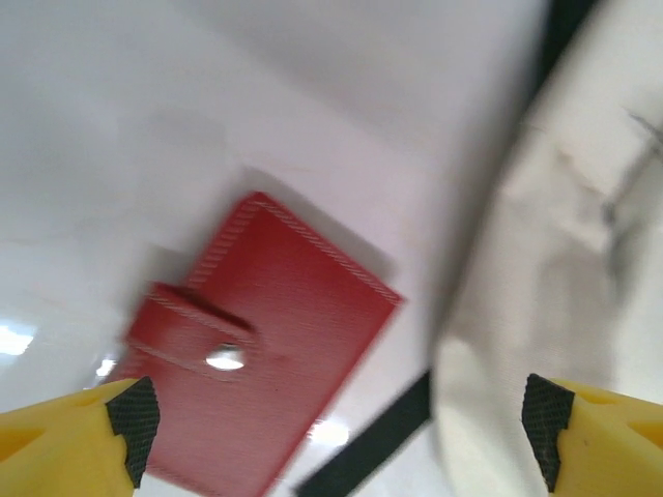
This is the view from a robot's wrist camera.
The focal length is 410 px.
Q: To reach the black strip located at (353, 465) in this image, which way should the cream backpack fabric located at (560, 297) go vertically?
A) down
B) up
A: A
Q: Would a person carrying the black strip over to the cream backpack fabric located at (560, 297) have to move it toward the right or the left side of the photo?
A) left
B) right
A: B
